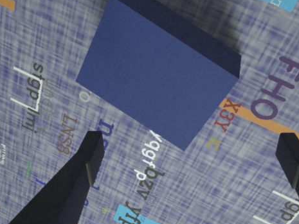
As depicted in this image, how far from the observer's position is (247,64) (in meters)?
0.174

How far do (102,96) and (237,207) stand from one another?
14.4 cm

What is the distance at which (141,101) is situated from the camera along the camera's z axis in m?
0.153

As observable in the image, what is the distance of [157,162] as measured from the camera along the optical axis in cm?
22.8

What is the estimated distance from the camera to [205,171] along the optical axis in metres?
0.217

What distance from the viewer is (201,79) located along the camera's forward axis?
137 mm

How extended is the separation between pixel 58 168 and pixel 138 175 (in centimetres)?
7.9

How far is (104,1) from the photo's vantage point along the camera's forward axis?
187 mm

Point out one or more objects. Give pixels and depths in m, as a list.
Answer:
- block (158, 68): 0.142 m

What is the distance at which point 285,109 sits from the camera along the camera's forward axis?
17.8cm

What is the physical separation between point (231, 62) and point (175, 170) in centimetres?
11.0

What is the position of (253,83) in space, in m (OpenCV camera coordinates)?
(0.067, -0.019, 0.178)

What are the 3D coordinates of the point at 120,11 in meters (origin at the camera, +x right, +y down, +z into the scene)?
(-0.014, -0.048, 0.136)

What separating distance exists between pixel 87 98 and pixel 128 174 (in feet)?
0.241

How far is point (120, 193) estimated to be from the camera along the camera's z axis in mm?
255
